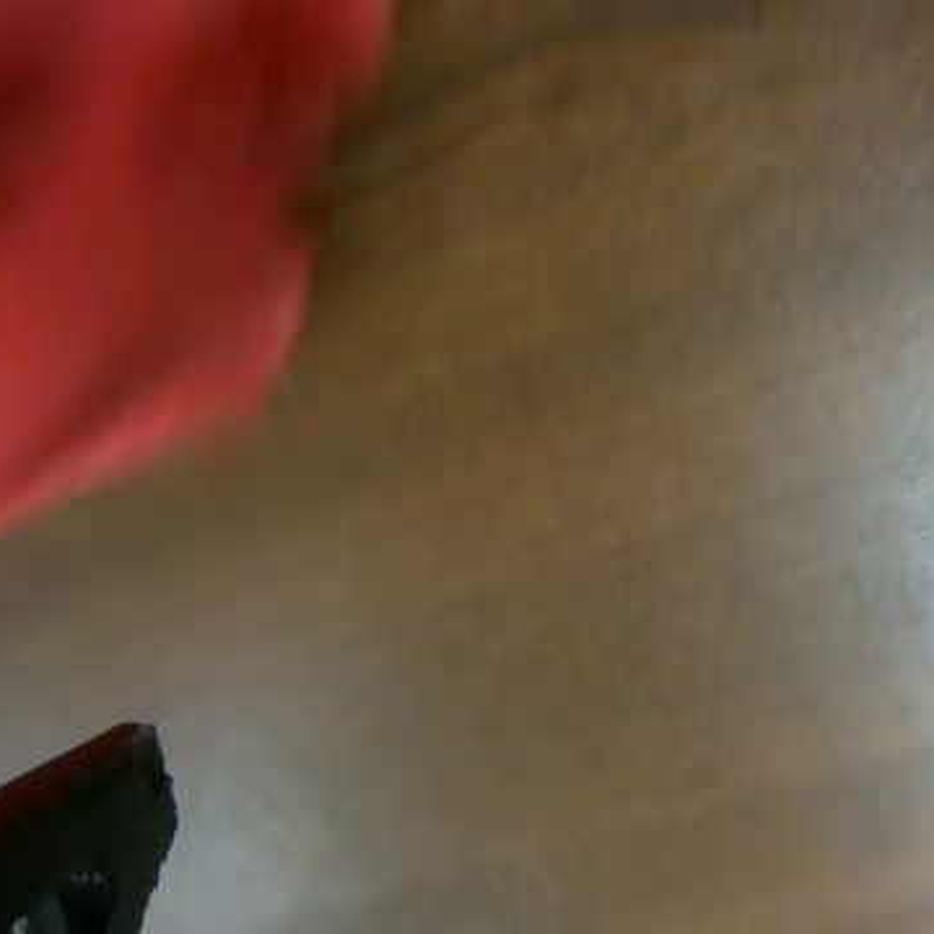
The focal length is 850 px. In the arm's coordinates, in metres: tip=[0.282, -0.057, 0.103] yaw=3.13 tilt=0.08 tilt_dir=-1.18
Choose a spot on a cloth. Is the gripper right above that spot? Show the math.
Cloth: at (29, 164)
Going straight down, the gripper lands at: (579, 446)
Gap right in the image ≈ -0.122 m
Gap up in the image ≈ 0.065 m
Image right, in the arm's axes = (cos(yaw), sin(yaw)) = (cos(3.13), sin(3.13)) = (-1.000, 0.012)
Image up, in the arm's axes = (-sin(yaw), cos(yaw)) = (-0.012, -1.000)
Move = gap right × image right + gap up × image up = -0.122 × (-1.000, 0.012) + 0.065 × (-0.012, -1.000) = (0.121, -0.066) m
Target = tip + move = (0.282, -0.057) + (0.121, -0.066) = (0.403, -0.123) m
Distance to move = √(0.121² + (-0.066)²) = 0.138 m
Lined up (within 0.02 m)? 0.138 ≥ 0.02, so no
